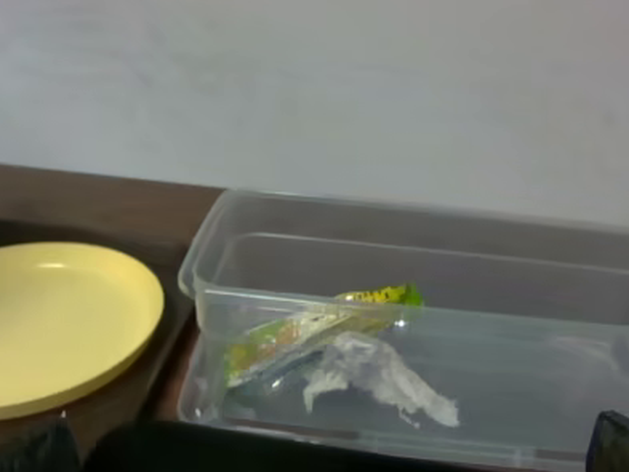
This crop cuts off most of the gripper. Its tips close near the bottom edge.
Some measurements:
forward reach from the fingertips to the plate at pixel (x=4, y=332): 23 centimeters
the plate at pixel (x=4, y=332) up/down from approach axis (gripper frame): down 11 centimeters
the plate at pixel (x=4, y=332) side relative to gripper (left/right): left
